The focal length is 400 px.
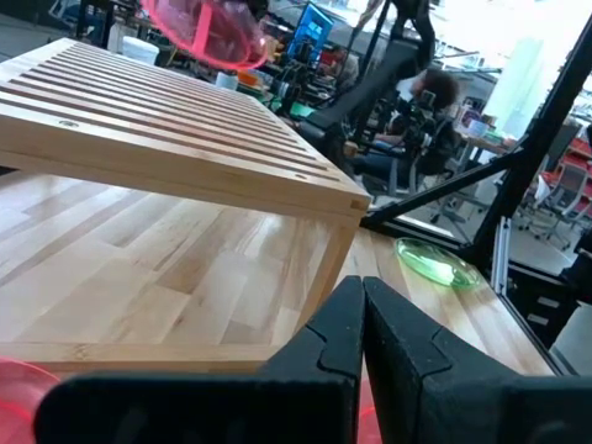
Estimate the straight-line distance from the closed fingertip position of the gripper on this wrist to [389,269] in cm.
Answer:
54.0

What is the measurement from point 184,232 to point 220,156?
286mm

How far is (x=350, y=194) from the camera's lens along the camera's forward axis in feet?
0.962

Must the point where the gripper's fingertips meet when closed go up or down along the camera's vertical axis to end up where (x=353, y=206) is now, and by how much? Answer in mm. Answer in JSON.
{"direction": "up", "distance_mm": 31}

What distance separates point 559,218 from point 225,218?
20.174ft

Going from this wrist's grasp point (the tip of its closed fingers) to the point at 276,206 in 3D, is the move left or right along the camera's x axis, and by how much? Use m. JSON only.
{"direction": "left", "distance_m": 0.032}

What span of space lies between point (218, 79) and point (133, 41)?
377.0 centimetres

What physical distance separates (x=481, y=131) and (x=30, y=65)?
5.011m

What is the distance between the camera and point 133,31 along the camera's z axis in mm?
5304

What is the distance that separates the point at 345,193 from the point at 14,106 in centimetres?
20.3

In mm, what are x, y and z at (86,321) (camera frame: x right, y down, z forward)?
(-170, 81, 338)

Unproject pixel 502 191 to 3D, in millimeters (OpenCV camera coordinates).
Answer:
(406, -60, 752)

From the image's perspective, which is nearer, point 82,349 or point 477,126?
point 82,349

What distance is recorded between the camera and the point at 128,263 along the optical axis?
43.3 cm

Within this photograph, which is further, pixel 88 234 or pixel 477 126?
pixel 477 126

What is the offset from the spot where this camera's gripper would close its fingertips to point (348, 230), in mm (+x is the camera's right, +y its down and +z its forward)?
(22, -14, 201)

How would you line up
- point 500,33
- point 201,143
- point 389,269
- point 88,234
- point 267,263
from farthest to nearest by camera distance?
1. point 500,33
2. point 389,269
3. point 267,263
4. point 88,234
5. point 201,143

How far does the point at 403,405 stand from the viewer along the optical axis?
66 mm

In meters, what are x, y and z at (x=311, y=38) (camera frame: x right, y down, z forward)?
(0.115, -1.328, 2.895)

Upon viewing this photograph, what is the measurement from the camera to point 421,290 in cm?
59.1

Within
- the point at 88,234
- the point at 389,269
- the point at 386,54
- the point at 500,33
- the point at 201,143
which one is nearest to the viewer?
the point at 201,143

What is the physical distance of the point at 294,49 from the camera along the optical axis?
113.14 inches

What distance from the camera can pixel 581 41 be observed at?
0.644 m

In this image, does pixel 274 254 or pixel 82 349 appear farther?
pixel 274 254

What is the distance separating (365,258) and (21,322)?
1.487 feet

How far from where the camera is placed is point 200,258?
48.5 cm

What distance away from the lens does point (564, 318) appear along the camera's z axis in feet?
2.767
